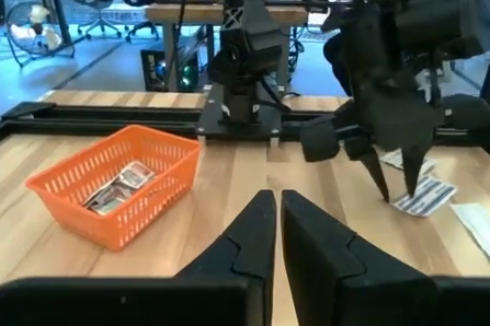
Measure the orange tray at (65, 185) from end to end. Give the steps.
True span ≈ 15.8 cm
Edge pixels: (62, 224), (171, 134)
Span in pixels = √((171 - 62)² + (224 - 134)²) = 141 px
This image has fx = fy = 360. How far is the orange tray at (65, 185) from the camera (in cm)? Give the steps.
Depth = focal length × true span / span in pixels = 360 × 15.8 / 141 = 40.3 cm
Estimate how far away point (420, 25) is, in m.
0.285
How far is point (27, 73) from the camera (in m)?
3.462
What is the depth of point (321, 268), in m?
0.068
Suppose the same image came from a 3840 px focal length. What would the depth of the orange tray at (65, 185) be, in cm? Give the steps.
Depth = focal length × true span / span in pixels = 3840 × 15.8 / 141 = 430.3 cm
